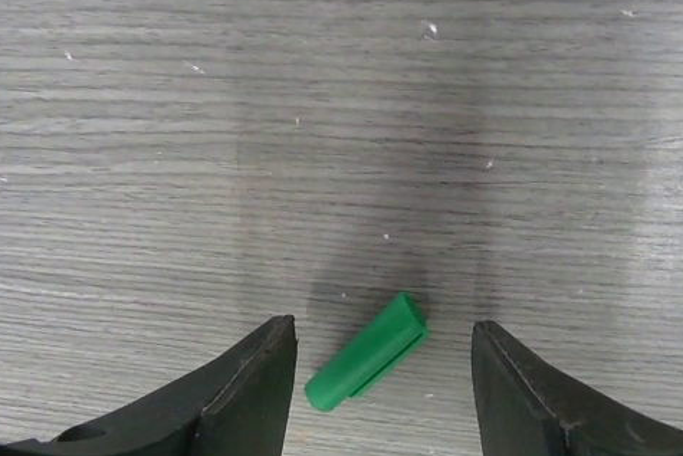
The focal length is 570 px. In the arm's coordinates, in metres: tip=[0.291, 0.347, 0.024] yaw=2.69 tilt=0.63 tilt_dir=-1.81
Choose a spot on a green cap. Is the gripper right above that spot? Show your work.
Green cap: pixel (396, 333)
Spot straight below the gripper: (383, 329)
Offset right in the picture: about 0.004 m
Offset up in the picture: about 0.000 m
Picture right, in the arm's axes = (cos(yaw), sin(yaw)) = (cos(2.69), sin(2.69)) = (-0.900, 0.436)
Picture up, in the arm's axes = (-sin(yaw), cos(yaw)) = (-0.436, -0.900)
Move = offset right * picture right + offset up * picture up = 0.004 * (-0.900, 0.436) + 0.000 * (-0.436, -0.900) = (-0.004, 0.002) m
Goal = tip + move = (0.291, 0.347) + (-0.004, 0.002) = (0.287, 0.349) m
Length of the move = sqrt((-0.004)^2 + 0.002^2) = 0.004 m
Lined up (within 0.02 m)? 0.004 < 0.02, so yes
